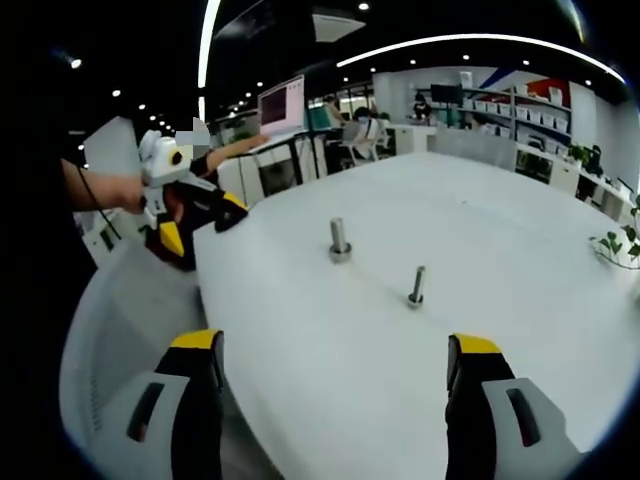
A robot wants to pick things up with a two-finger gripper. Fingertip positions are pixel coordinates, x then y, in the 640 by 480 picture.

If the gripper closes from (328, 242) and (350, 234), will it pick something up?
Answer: Yes

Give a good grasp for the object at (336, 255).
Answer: [[322, 244], [354, 231]]

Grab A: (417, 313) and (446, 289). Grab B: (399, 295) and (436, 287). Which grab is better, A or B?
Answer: B

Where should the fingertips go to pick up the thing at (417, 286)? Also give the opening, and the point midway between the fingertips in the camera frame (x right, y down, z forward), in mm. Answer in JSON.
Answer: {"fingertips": [[407, 286], [428, 294]], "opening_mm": 26, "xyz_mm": [100, 50, 217]}

